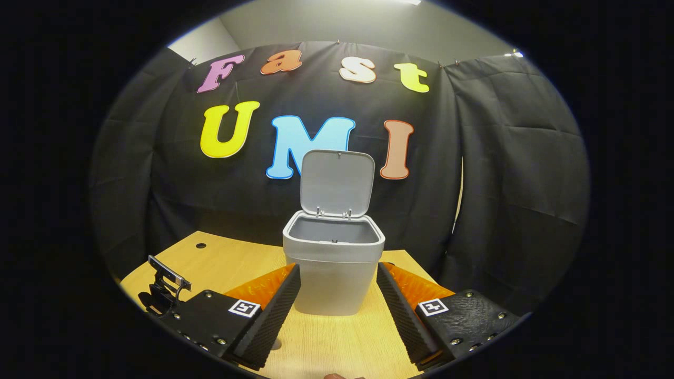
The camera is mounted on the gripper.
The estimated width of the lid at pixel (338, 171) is 18.3 cm.
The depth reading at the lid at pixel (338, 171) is 41.4 cm.
